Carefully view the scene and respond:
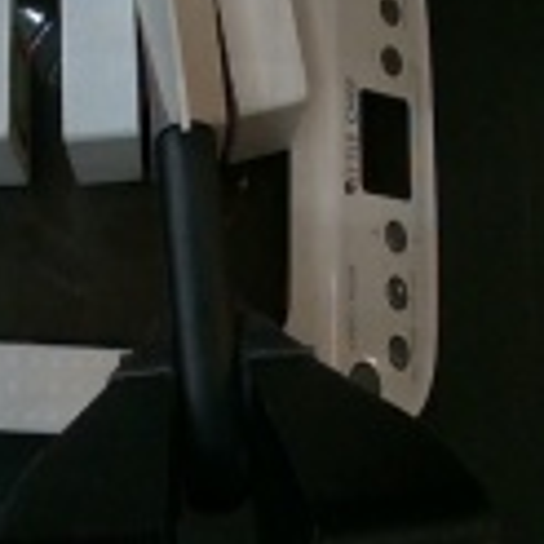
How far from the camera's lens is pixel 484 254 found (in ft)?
0.821

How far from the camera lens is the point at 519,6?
0.265 metres

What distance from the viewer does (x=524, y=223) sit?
0.833 feet

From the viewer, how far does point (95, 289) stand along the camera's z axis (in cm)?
20.5

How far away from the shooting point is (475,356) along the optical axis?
0.804 ft

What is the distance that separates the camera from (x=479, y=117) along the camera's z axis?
0.841ft

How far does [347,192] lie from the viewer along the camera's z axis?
21.5 centimetres

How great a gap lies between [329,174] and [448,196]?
5.7cm

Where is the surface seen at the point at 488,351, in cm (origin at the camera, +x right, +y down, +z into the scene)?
(7.3, 2.0, 24.6)

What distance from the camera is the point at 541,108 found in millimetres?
261

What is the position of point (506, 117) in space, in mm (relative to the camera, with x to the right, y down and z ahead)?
(84, -42, 258)

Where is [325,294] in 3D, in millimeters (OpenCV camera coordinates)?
(15, 5, 210)

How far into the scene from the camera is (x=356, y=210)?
21.6cm
